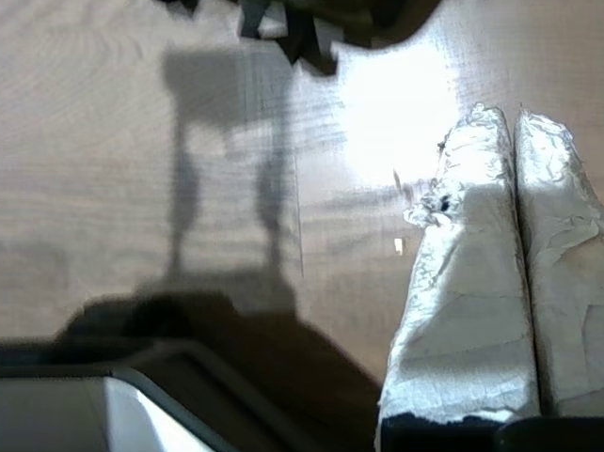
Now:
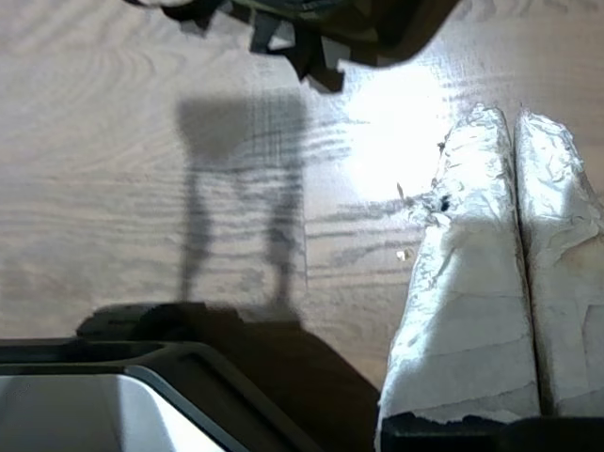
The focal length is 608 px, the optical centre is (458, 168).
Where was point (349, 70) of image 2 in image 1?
[343, 52]
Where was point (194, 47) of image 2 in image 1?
[182, 29]
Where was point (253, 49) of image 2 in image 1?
[242, 33]
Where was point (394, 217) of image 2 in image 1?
[391, 204]
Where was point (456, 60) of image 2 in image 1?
[454, 42]
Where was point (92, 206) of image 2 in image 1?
[81, 194]
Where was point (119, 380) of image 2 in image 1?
[107, 382]
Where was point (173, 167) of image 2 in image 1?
[163, 153]
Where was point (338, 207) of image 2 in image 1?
[333, 193]
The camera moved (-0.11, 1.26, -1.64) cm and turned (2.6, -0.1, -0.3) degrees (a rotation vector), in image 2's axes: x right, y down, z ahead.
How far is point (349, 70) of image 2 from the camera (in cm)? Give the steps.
Match in image 1: (343, 52)
Lens distortion: small
Corrected for the turn = (343, 52) rotated by (-2.6, 0.1, 0.3) degrees = (345, 80)
Disparity in y = 80 - 70 = 10 px
Pixels from centre = 80 - 168 = -88 px
Depth = (focal length * move down - pixels from centre * move ahead) / disparity = (608 * 1.26 - (-88) * (-1.64)) / 10 = (766.08 - 144.32) / 10 = 621.76 / 10 = 62.2 cm
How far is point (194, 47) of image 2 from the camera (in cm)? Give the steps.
Match in image 1: (182, 29)
Lens distortion: small
Corrected for the turn = (182, 29) rotated by (-2.6, 0.1, 0.3) degrees = (186, 56)
Disparity in y = 56 - 47 = 9 px, too small to triangulate
Depth by eye ≈ 63.3 cm
